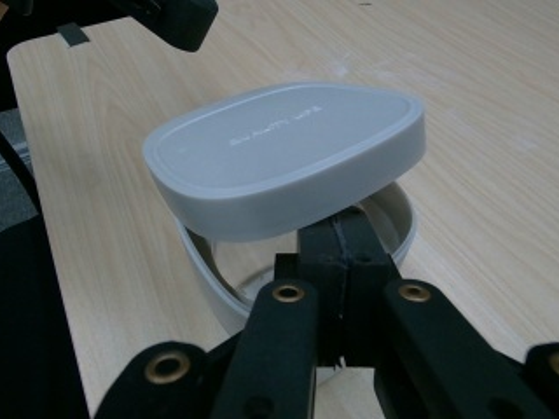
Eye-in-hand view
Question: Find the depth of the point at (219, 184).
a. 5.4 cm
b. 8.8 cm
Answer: b

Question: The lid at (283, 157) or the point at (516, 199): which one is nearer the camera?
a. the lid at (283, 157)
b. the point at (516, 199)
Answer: a

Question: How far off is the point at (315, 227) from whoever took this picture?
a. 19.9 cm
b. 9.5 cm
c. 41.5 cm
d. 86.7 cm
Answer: b

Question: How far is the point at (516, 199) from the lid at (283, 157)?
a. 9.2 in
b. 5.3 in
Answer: a

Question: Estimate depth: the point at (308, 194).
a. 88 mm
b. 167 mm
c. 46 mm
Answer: a

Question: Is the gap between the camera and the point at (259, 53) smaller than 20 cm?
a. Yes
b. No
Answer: b

